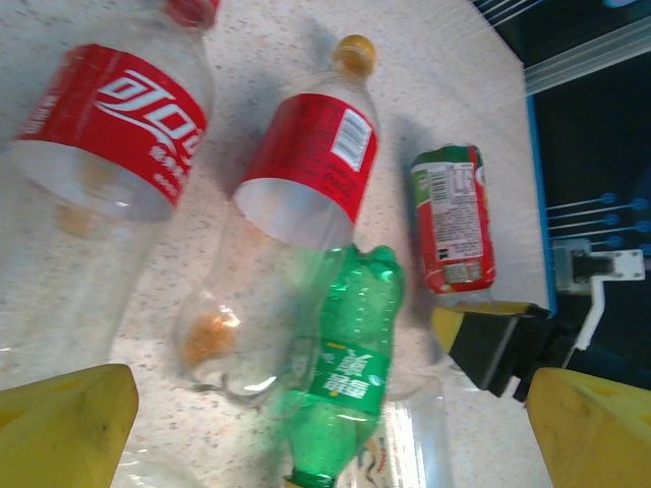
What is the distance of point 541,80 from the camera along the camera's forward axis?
2.396 feet

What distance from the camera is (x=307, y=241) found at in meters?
0.202

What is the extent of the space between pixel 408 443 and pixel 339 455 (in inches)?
2.37

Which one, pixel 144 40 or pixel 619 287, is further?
pixel 619 287

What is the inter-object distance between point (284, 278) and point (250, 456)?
106 mm

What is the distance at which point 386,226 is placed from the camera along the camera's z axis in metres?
0.350

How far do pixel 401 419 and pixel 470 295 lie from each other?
0.482 ft

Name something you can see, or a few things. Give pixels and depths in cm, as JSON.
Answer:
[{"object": "loose plastic bottles", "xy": [305, 193], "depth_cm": 19.8}]

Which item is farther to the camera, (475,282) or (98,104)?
(475,282)

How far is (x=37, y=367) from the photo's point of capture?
0.525 feet

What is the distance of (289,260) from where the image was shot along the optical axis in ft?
0.700

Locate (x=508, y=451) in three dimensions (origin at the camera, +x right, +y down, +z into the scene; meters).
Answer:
(0.213, 0.243, 0.457)

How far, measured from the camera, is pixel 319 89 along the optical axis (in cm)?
23.0

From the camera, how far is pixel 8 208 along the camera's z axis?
0.521ft

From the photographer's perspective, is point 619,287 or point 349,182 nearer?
point 349,182

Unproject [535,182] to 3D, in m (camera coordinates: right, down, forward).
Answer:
(0.365, -0.106, 0.683)

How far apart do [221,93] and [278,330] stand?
15.0cm

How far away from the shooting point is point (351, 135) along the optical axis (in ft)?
0.722
